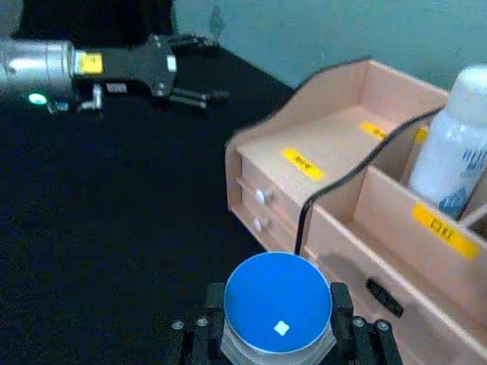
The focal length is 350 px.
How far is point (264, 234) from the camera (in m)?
0.354
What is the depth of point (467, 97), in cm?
21.5
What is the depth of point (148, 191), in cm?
40.7
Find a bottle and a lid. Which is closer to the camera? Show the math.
Bottle: at (465, 132), depth: about 22.3 cm
Lid: at (278, 303), depth: about 15.3 cm
Comparison: 15.3 < 22.3
Answer: lid
